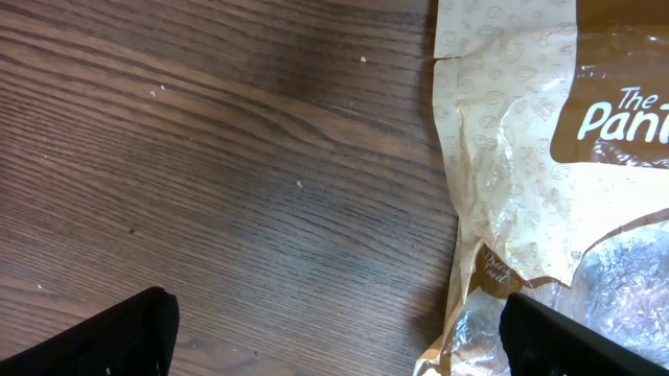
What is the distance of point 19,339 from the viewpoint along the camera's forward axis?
0.783 ft

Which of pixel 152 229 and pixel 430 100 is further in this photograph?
pixel 152 229

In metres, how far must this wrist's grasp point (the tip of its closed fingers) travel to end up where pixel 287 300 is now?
0.103

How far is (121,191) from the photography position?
180 mm

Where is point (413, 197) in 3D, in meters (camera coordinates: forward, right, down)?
(0.158, 0.036, 0.004)

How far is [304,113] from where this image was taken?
15.1 centimetres

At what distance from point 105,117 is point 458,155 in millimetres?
166

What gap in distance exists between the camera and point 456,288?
0.531 ft

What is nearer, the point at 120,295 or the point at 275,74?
the point at 275,74

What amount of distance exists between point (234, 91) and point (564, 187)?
0.455 feet

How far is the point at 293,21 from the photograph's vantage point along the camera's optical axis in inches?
5.43

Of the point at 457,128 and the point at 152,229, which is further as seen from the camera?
the point at 152,229

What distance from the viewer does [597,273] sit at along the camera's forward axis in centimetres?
13.3

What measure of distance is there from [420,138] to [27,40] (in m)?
0.187

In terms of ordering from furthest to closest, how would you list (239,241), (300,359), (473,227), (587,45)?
(300,359), (239,241), (473,227), (587,45)

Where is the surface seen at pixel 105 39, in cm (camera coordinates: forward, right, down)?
(15.2, -10.4, -6.8)

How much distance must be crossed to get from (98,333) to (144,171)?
123mm

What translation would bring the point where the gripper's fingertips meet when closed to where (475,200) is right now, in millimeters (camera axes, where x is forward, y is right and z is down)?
(32, 53, -30)

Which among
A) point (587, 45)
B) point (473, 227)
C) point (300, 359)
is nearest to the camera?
point (587, 45)

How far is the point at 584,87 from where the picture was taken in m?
0.110

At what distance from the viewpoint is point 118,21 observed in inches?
5.82

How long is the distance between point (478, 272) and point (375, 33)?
10.5 centimetres

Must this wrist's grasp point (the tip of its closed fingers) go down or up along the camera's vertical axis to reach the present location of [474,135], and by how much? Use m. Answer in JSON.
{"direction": "up", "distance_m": 0.053}

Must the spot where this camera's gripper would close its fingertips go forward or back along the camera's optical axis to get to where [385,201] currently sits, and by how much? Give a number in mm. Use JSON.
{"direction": "forward", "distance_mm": 66}

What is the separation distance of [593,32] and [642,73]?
2.0 cm

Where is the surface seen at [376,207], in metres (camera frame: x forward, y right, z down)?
(0.163, 0.020, 0.009)

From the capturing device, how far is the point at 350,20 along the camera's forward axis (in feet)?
0.442
